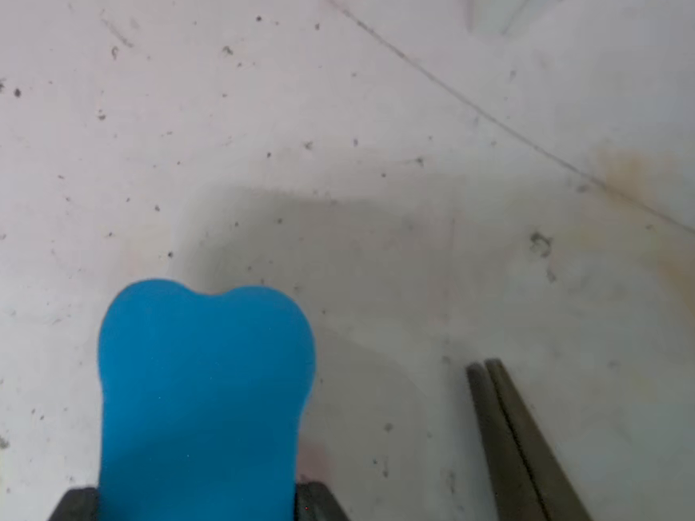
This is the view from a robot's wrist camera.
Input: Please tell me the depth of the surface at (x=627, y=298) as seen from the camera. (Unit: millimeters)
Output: 131 millimetres.
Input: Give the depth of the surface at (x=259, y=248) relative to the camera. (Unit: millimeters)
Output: 131 millimetres.
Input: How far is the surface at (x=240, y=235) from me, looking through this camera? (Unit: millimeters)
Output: 130 millimetres.
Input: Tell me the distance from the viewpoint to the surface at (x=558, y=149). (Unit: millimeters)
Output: 130 millimetres.
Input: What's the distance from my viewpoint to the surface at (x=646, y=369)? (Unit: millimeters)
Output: 132 millimetres.
